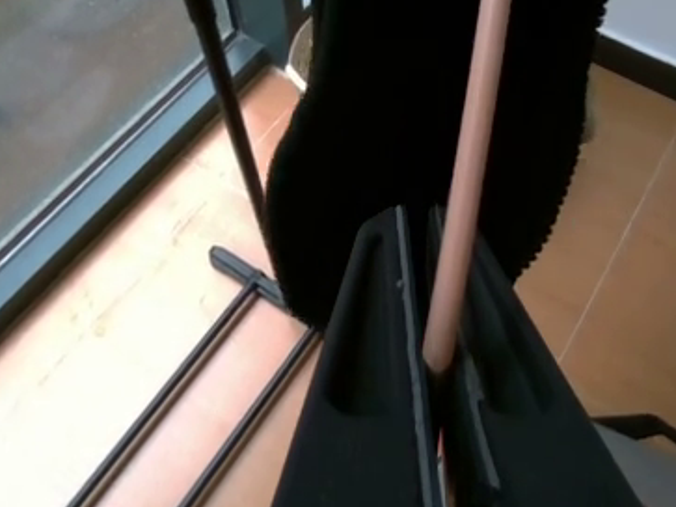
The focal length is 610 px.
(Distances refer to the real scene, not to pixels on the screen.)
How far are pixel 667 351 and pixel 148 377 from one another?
42.16 inches

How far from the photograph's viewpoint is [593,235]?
52.77 inches

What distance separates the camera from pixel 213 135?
5.039 feet

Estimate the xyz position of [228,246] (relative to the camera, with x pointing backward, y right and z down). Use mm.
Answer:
(-1394, -248, -15)

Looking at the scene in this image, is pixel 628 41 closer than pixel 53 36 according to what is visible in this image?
No

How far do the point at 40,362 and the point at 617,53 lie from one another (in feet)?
5.099

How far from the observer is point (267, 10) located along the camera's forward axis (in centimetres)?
146.1

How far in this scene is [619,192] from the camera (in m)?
1.389

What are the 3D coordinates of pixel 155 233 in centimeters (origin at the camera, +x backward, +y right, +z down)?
(-142.2, -41.9, -4.5)

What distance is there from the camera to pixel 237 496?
113.0 cm

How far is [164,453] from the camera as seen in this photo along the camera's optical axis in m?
1.180

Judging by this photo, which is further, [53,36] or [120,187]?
[120,187]

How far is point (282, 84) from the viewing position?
159.7cm

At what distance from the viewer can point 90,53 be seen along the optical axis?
117.4 cm

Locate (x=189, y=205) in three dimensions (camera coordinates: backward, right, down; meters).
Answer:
(-1.453, -0.350, -0.113)

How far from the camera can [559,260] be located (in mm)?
1317

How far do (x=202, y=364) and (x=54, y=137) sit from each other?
21.32 inches

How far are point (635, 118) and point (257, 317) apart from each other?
1059 mm

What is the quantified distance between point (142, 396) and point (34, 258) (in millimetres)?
391

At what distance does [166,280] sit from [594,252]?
95.9 centimetres
